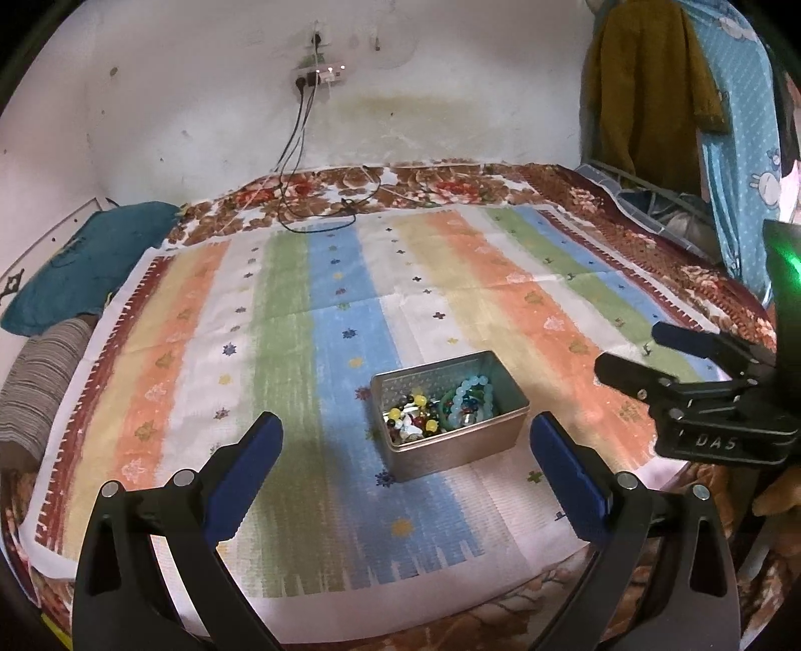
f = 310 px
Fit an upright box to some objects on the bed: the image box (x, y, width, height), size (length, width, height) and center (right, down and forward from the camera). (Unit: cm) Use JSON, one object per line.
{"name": "rectangular metal box", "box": [371, 351, 158, 130], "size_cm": [15.1, 10.6, 6.3], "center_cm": [4.8, 9.1, 30.5]}

